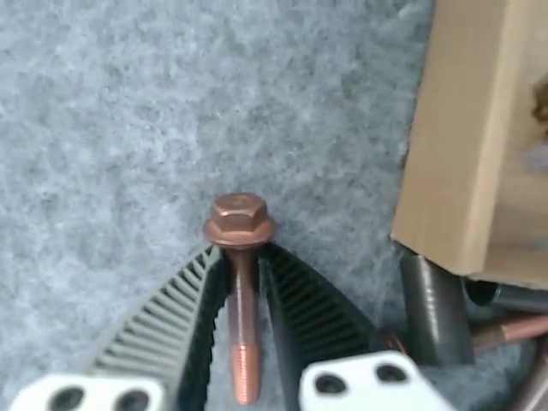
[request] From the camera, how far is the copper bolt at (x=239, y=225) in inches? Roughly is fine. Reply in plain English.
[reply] The copper bolt at (x=239, y=225) sits 4 inches from the camera.
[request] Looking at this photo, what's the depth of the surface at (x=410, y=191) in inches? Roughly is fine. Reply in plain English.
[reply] Looking through the camera, the surface at (x=410, y=191) is about 5 inches away.
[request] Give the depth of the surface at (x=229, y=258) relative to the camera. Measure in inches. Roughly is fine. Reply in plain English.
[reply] The surface at (x=229, y=258) lies at roughly 5 inches from the camera.
